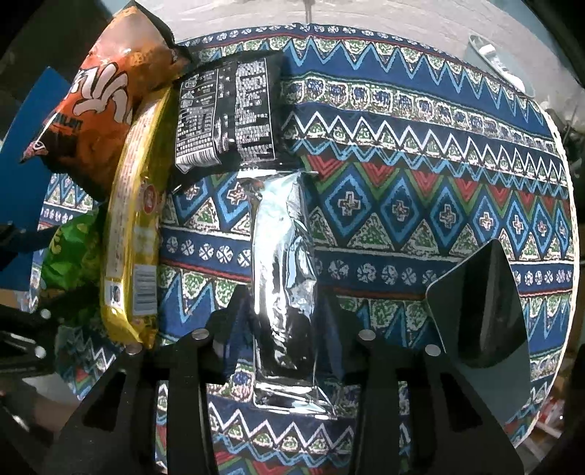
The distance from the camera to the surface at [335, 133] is 0.14m.
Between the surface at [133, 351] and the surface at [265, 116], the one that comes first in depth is the surface at [133, 351].
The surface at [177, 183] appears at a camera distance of 0.15m.
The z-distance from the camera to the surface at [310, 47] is 0.14m.
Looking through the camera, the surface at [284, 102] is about 0.15m away.
